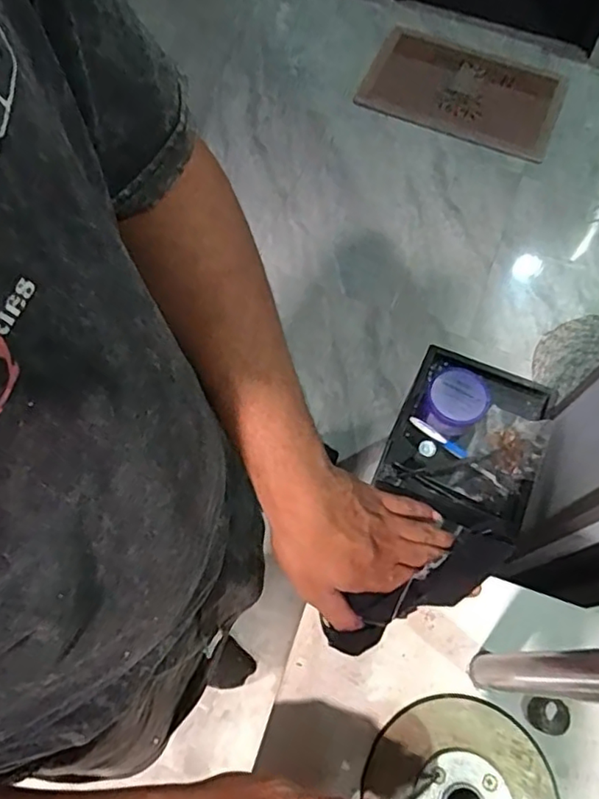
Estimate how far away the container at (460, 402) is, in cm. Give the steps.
Edge pixels: (476, 374), (435, 431)
True size ≈ 11.0 cm
Apparent size = sqrt((476 - 435)^2 + (431 - 374)^2) = 70 px
Focal length ≈ 590 px
Distance from the camera = focal length * true size / apparent size = 590 * 11.0 / 70 = 92.7 cm
